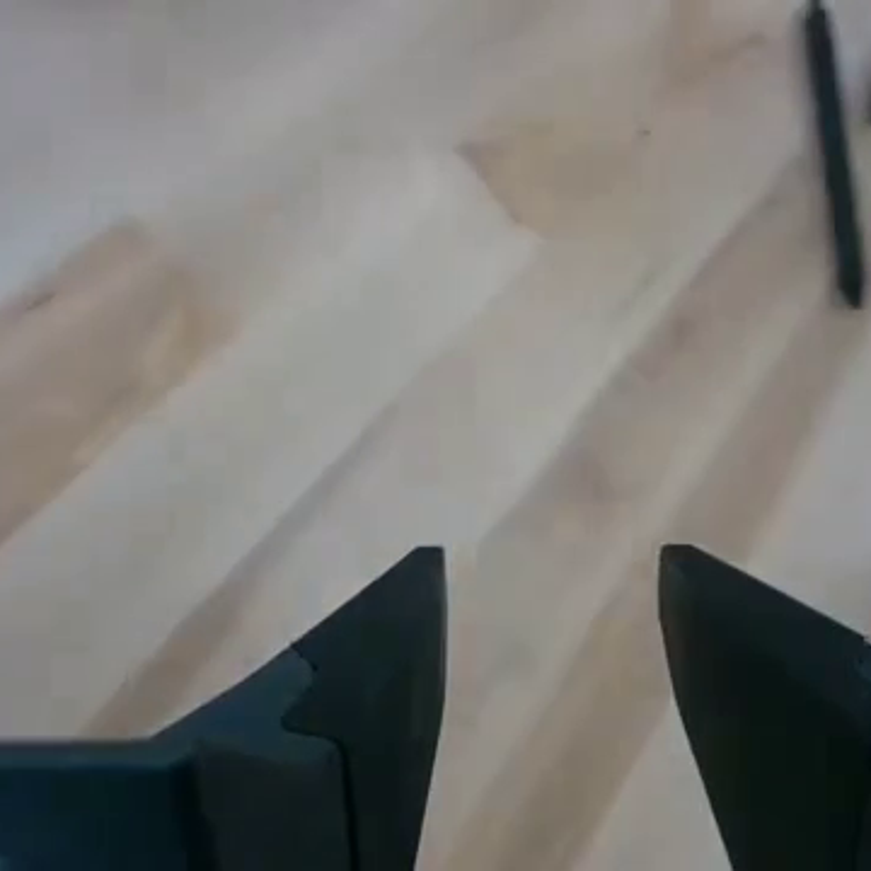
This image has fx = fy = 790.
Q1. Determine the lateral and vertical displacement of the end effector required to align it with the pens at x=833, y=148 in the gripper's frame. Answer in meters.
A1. right 0.134, then up 0.060

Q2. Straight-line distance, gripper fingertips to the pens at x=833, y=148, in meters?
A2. 0.290

